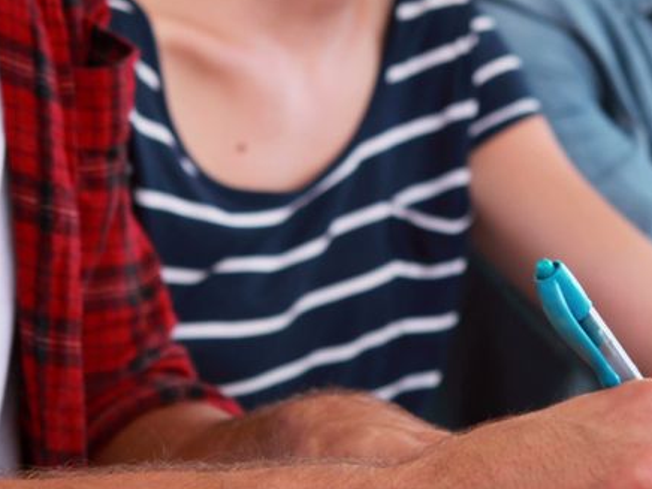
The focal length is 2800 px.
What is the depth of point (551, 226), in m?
1.28
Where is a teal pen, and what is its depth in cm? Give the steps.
Pixel: (582, 325)
Edges: (537, 262), (624, 382)
Apparent size = √((624 − 537)² + (382 − 262)²) = 148 px
Physical size ≈ 3.8 cm
Depth = focal length × physical size ÷ apparent size = 2800 × 3.8 ÷ 148 = 71.9 cm
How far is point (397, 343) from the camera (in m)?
1.30
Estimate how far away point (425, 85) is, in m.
1.29
